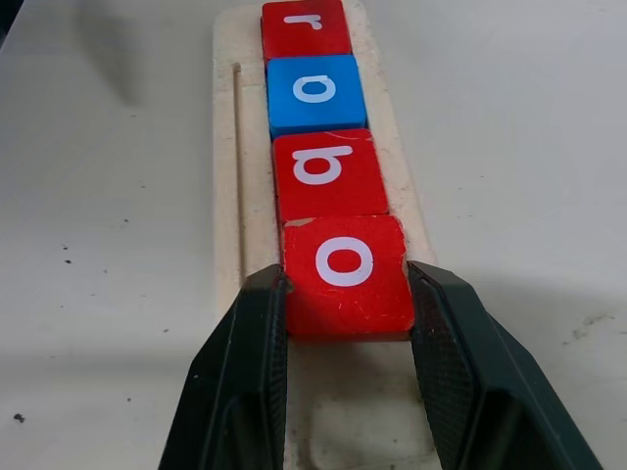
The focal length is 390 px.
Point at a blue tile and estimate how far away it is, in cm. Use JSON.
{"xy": [308, 102], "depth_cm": 12.5}
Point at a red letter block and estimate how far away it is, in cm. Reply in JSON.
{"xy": [345, 261], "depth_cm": 9.3}
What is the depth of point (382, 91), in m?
0.134
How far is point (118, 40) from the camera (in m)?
0.155
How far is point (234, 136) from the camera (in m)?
0.126
